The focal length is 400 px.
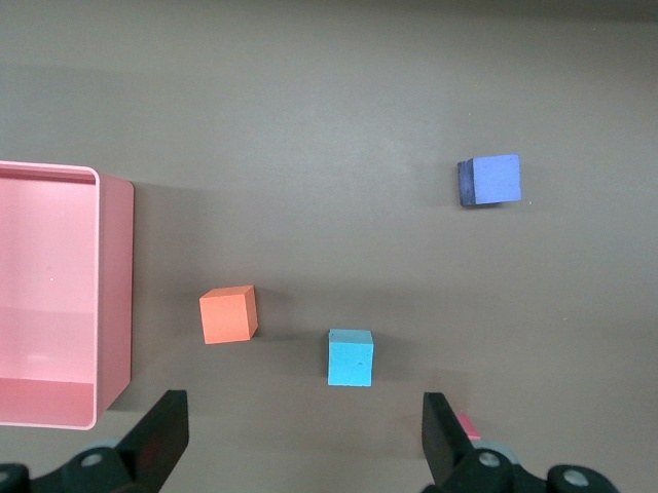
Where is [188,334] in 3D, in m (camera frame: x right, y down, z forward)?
(-0.210, 0.122, 0.582)

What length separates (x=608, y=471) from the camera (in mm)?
606

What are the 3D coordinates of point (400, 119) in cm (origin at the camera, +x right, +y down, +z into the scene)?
(9.4, -18.2, 55.0)

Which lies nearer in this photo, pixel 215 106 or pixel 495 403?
pixel 215 106

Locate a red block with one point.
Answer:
[468, 426]

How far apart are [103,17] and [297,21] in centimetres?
26.3

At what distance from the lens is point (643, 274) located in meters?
0.57

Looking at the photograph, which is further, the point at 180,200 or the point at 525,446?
the point at 525,446

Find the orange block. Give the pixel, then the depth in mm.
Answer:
(229, 312), 517 mm

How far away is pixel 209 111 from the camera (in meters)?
0.55

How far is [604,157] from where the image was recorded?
55.6 cm

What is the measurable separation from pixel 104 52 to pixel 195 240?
0.28 meters

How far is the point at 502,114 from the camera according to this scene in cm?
55.0

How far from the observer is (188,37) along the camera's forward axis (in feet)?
1.76

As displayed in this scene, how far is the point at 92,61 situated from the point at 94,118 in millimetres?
77

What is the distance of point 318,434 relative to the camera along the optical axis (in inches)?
23.57

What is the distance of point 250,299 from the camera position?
0.55m

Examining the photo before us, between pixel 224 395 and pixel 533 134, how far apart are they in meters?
0.58
